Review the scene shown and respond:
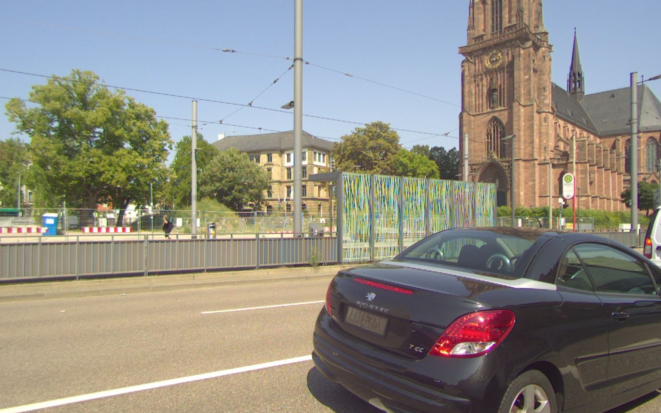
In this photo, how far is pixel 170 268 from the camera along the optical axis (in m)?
10.3

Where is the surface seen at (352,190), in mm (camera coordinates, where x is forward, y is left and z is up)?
(13128, -678, 473)

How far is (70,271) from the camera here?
346 inches

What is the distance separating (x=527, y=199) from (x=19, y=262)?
77509 millimetres

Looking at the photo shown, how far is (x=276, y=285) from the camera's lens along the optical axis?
9585mm

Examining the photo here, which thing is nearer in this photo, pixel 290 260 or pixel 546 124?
pixel 290 260

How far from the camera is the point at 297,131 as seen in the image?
12.1m

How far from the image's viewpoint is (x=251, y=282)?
10078 millimetres

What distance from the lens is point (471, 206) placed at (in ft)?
52.8

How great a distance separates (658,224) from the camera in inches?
302

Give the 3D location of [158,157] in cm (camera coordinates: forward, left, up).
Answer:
(6161, 2535, 692)

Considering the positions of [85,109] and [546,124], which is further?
[546,124]

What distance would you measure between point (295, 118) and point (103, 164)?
49.2m

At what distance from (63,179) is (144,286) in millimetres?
51094

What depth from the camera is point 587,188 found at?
271ft

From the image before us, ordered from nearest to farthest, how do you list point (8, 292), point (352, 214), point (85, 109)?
point (8, 292) < point (352, 214) < point (85, 109)

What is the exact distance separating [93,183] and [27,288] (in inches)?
2143

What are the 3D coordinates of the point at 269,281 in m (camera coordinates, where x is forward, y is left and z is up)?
(10.57, 1.51, -1.79)

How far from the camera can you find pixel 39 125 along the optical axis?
51053mm

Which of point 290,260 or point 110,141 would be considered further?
point 110,141

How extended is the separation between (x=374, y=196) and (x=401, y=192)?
1.12 meters

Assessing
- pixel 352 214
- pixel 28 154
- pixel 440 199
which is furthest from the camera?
pixel 28 154

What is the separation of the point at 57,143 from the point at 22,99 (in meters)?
6.67
